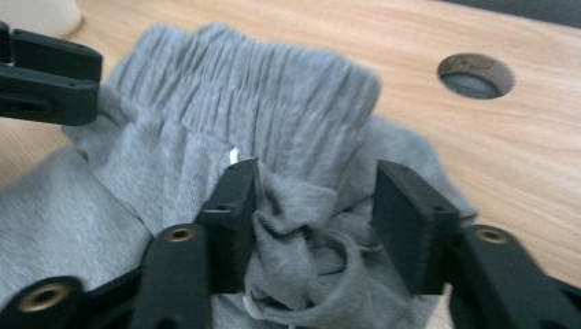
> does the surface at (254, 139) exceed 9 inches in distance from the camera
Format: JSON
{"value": false}
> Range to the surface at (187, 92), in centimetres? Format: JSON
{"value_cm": 16.6}
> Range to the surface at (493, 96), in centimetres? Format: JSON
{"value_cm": 20.3}
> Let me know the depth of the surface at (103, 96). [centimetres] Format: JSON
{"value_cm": 17.0}
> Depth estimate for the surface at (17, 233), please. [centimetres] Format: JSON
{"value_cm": 16.3}
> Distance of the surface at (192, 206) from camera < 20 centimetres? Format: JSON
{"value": true}
